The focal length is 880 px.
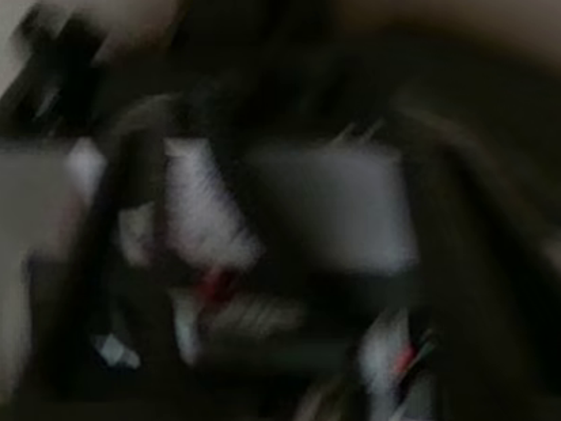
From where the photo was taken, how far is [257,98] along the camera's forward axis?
45.3 cm

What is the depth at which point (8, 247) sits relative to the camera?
54.9cm

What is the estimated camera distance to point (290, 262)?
47.5 cm

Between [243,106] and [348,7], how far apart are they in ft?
0.770

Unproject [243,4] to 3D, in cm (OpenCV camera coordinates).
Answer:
(-2.4, -12.6, 52.8)

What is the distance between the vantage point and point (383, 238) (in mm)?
450

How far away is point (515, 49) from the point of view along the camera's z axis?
2.125 feet

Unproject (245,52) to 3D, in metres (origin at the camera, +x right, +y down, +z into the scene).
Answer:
(-0.022, -0.092, 0.503)

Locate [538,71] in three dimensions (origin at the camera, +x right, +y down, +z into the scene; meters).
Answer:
(0.185, -0.102, 0.645)

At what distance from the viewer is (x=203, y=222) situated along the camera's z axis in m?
0.471

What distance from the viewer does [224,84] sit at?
18.06 inches

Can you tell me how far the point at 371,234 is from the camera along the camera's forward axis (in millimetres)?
449

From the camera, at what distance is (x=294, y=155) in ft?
1.393
